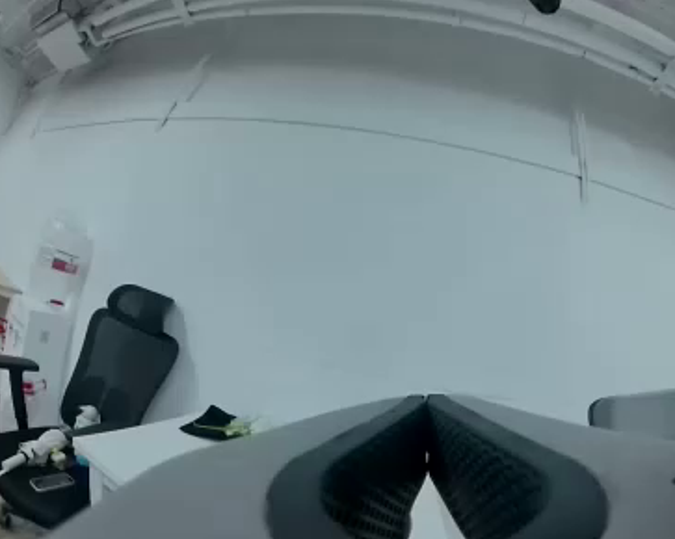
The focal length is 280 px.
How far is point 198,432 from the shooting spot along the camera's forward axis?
0.858m

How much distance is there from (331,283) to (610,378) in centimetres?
123.0

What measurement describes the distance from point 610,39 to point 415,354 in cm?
177.8

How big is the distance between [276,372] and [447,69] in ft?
5.747

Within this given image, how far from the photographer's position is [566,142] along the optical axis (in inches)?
40.73

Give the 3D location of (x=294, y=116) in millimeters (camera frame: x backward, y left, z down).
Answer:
(-1379, 252, -782)

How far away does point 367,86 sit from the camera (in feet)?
4.429

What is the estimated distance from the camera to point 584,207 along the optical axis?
93.3 cm

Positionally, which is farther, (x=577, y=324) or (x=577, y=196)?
(x=577, y=196)

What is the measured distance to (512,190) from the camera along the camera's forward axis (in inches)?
40.72

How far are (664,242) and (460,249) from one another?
114.2cm

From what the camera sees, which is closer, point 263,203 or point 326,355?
point 326,355

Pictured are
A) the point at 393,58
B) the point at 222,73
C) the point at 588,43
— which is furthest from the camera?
the point at 222,73

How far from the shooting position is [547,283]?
91.1 centimetres

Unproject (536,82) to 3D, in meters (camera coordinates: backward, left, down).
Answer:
(-1.161, -1.091, -1.128)

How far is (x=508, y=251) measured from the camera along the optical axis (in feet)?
3.214

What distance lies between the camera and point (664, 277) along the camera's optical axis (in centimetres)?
74.6

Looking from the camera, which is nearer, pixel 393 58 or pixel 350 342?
pixel 350 342

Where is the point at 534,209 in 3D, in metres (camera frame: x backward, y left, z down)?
(-0.991, -0.839, -0.268)

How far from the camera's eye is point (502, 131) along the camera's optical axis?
112.4 cm

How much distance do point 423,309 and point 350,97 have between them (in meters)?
1.143

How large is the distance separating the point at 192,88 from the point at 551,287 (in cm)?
234.1

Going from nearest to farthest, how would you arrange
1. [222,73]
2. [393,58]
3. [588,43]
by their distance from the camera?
[588,43] → [393,58] → [222,73]
